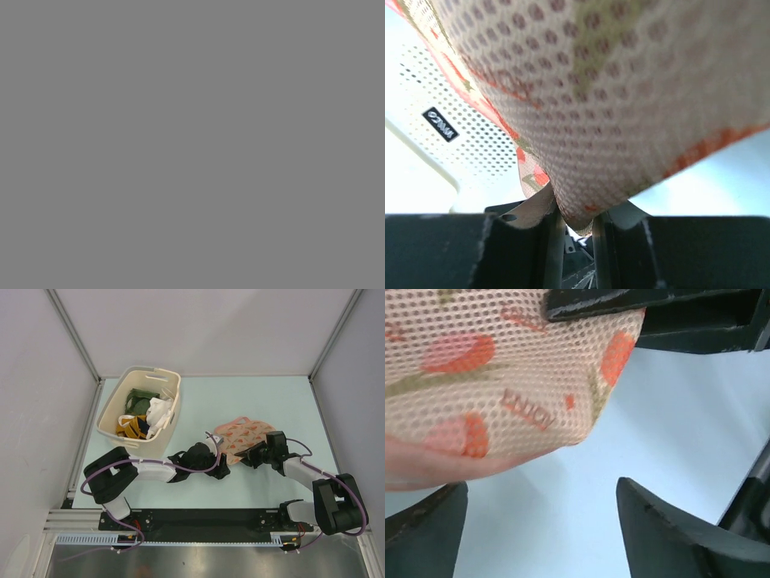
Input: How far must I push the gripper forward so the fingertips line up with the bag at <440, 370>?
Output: ~1.9 cm.
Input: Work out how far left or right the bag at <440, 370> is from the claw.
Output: Left 3.7 cm.
